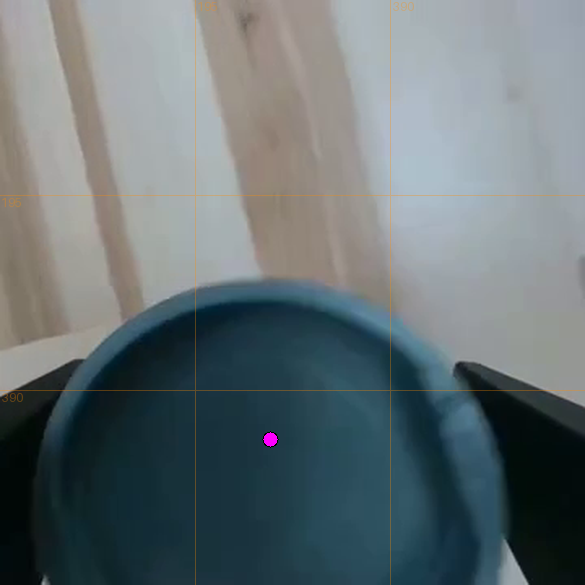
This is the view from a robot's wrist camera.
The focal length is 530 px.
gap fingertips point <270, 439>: 0.024 m
